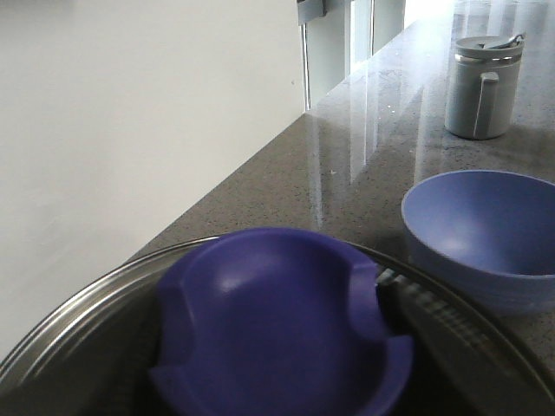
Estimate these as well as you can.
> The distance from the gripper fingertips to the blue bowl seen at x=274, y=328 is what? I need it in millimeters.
approximately 7 mm
